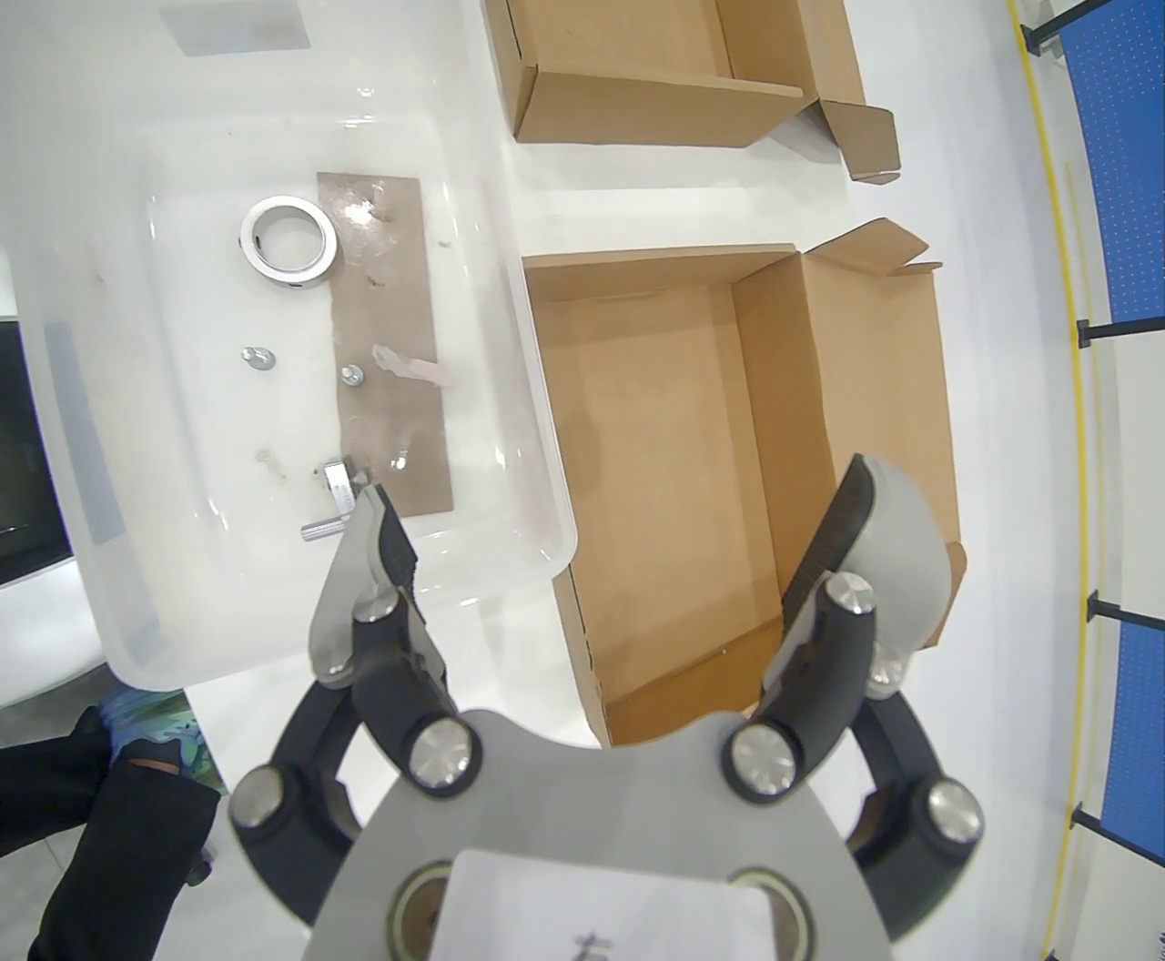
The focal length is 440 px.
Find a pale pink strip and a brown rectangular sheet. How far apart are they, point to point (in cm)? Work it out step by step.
Pale pink strip: at (410, 365), depth ≈ 27.6 cm
Brown rectangular sheet: at (387, 336), depth ≈ 27.0 cm
Offset in the image plane ≈ 2.2 cm
Depth offset = 27.6 - 27.0 = 0.6 cm
Total distance = sqrt(offset in the image plane^2 + depth offset^2) = sqrt(2.2^2 + 0.6^2) = 2.3 cm
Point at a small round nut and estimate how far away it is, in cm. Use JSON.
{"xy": [350, 372], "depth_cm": 25.7}
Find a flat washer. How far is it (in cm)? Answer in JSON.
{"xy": [260, 359], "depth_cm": 23.5}
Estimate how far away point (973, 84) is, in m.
1.696
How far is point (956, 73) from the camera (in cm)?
164.4
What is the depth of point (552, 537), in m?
0.220
